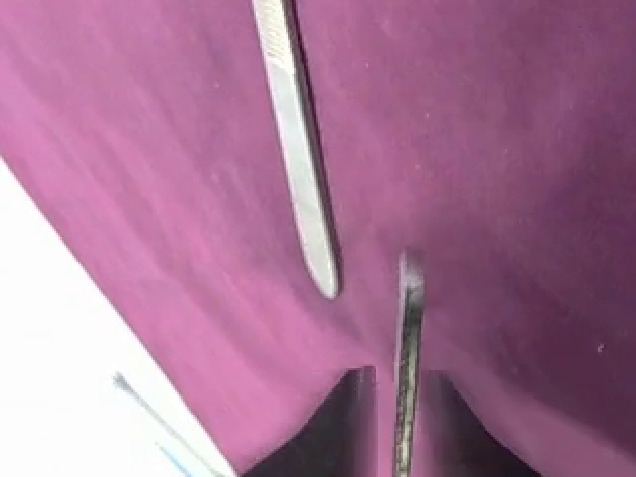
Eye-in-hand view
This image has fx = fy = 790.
The depth of point (310, 435) is 10.6 cm.
Of point (206, 312) and point (343, 198), the one in front from the camera's view is point (343, 198).
Seen from the camera, point (121, 168) lies at a depth of 26.9 cm.
Point (496, 63) has a depth from the camera of 10.1 cm.
Relative to the camera, point (65, 230) sits at a depth of 41.8 cm.
Measured from the camera, point (608, 53) is 8.5 cm away.
